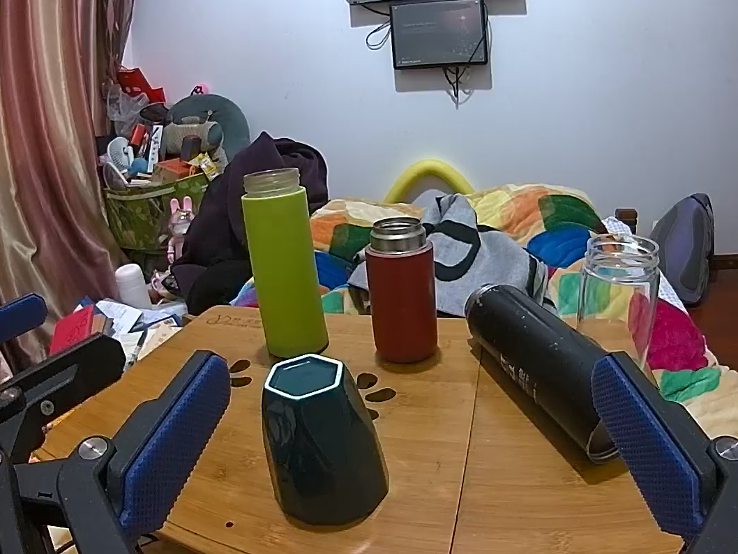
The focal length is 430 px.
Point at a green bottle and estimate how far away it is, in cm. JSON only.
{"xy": [275, 202], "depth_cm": 37.2}
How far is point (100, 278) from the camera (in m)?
1.712
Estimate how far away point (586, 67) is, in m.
1.669
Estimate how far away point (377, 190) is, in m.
2.039
